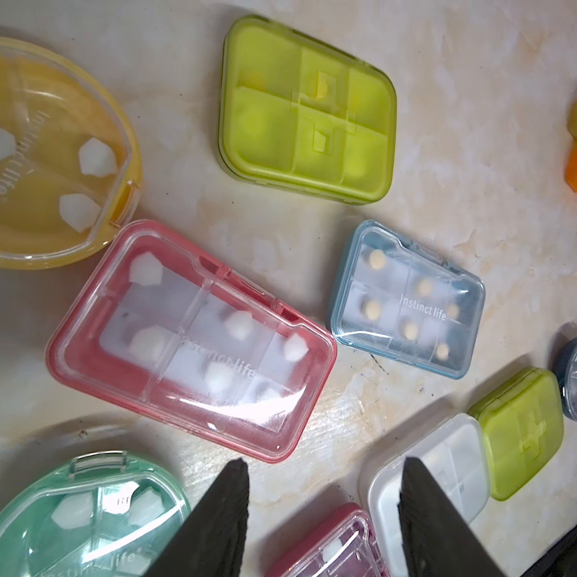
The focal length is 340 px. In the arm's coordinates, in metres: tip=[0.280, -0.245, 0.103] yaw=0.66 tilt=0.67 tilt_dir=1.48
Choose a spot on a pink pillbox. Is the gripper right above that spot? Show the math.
Pink pillbox: pixel (194, 340)
Spot straight below the gripper: (244, 408)
Error right in the picture ≈ -0.022 m
Error up in the picture ≈ 0.031 m
Picture right, in the arm's axes = (cos(yaw), sin(yaw)) = (cos(0.66), sin(0.66)) = (0.790, 0.613)
Picture up, in the arm's axes = (-sin(yaw), cos(yaw)) = (-0.613, 0.790)
Move = error right × picture right + error up × picture up = -0.022 × (0.790, 0.613) + 0.031 × (-0.613, 0.790) = (-0.036, 0.011) m
Goal = tip + move = (0.280, -0.245) + (-0.036, 0.011) = (0.244, -0.234) m
Distance to move = √((-0.036)² + 0.011²) = 0.038 m
Lined up (within 0.02 m)? 0.038 ≥ 0.02, so no
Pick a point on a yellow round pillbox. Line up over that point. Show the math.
Yellow round pillbox: pixel (1, 151)
Spot straight below the gripper: (244, 408)
Error right in the picture ≈ -0.089 m
Error up in the picture ≈ 0.099 m
Picture right, in the arm's axes = (cos(yaw), sin(yaw)) = (cos(0.66), sin(0.66)) = (0.790, 0.613)
Picture up, in the arm's axes = (-sin(yaw), cos(yaw)) = (-0.613, 0.790)
Move = error right × picture right + error up × picture up = -0.089 × (0.790, 0.613) + 0.099 × (-0.613, 0.790) = (-0.131, 0.024) m
Goal = tip + move = (0.280, -0.245) + (-0.131, 0.024) = (0.149, -0.221) m
Distance to move = √((-0.131)² + 0.024²) = 0.133 m
Lined up already (within 0.02 m)? 0.133 ≥ 0.02, so no
